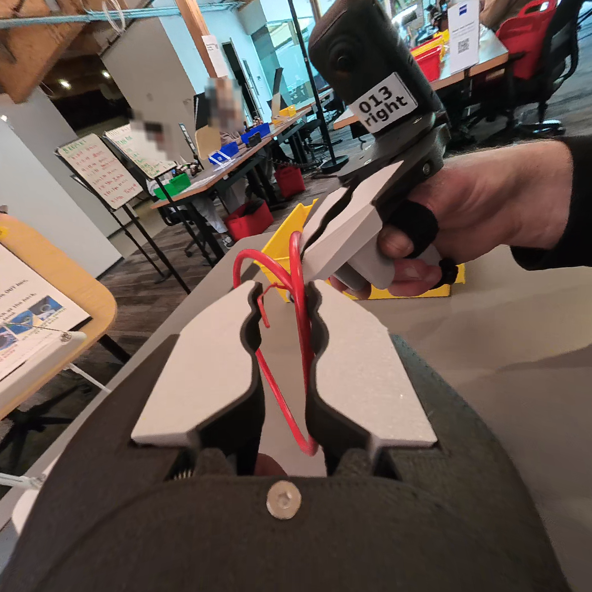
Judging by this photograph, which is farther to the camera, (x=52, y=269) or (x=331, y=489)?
(x=52, y=269)

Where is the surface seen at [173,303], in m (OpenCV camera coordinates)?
(-1.128, 0.075, 2.490)

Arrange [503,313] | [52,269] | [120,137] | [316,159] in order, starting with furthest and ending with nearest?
[316,159] > [120,137] > [52,269] > [503,313]

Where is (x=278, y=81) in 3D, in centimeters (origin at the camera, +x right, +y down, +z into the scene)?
(-21.3, -230.3, 309.6)

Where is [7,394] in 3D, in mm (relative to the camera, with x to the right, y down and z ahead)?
(-315, 107, 284)

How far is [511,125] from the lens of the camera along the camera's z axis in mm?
2055

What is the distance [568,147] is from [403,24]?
3.657 m

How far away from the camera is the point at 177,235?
4402 mm

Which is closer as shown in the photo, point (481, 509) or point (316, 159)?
point (481, 509)

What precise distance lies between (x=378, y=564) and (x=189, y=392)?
53 mm

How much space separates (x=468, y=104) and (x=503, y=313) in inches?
87.48

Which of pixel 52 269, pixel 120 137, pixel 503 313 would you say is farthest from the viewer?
pixel 120 137

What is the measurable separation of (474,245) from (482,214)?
2.8cm

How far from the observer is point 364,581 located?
39 mm

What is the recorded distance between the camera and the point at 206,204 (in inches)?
103.74

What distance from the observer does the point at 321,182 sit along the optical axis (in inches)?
139.12

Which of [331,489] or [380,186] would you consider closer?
[331,489]

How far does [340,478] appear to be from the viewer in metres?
0.051

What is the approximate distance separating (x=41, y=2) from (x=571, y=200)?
644.6 cm

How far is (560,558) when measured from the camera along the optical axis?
0.180 m

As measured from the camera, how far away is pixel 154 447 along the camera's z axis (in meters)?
0.059

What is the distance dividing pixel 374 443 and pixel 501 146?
9.486 feet

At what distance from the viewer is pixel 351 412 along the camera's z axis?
0.067 meters
